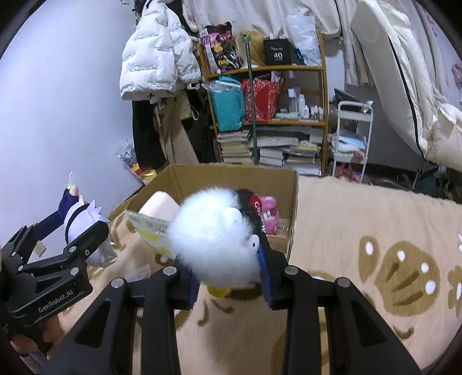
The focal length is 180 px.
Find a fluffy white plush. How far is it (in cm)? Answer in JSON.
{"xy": [209, 233], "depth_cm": 8.5}
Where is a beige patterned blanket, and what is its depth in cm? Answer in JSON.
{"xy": [228, 328], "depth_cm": 18.6}
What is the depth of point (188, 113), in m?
1.038
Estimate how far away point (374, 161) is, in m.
1.037
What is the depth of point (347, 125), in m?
0.865
